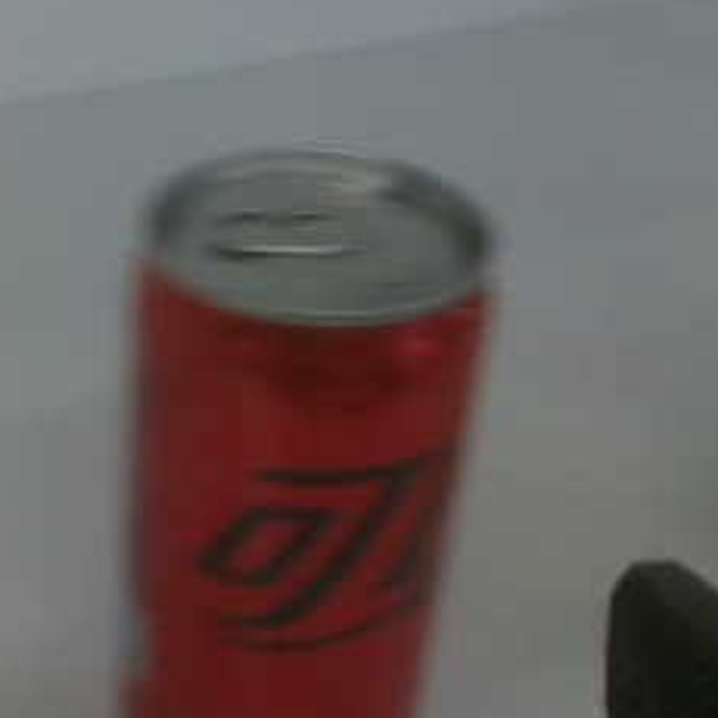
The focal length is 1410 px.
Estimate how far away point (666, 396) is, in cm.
43.8
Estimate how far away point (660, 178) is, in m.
0.570
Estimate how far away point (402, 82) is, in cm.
65.4
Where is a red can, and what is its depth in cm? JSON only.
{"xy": [312, 318], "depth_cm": 18.9}
